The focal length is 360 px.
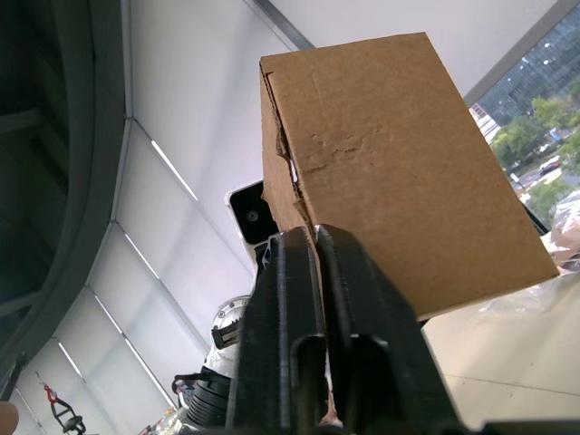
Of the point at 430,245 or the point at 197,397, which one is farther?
the point at 197,397

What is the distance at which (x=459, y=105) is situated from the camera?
0.126m

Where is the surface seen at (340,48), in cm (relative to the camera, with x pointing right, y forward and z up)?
(1.8, 13.0, 6.2)

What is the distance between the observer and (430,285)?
10.1 cm

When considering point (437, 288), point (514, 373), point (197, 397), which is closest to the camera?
point (437, 288)

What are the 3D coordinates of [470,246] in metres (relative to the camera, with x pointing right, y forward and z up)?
(0.054, 0.106, -0.009)

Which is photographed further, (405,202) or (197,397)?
(197,397)

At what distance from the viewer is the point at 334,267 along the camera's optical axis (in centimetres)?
7.5

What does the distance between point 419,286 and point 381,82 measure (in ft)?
0.237

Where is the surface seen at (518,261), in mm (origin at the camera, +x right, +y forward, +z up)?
(68, 104, -14)

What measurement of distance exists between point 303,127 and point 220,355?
21.7 cm

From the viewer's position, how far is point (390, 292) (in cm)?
7.0

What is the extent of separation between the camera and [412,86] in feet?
0.412

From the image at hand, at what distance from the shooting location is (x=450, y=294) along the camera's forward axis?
0.100 meters

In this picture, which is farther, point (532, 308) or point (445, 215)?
point (532, 308)

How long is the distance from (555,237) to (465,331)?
0.197 meters

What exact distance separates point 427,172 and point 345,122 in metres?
0.031

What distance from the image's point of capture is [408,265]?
0.337ft

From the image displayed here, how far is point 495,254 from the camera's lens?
0.105 metres

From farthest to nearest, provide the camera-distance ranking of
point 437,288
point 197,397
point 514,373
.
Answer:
point 514,373, point 197,397, point 437,288

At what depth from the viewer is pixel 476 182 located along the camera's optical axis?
4.50 inches
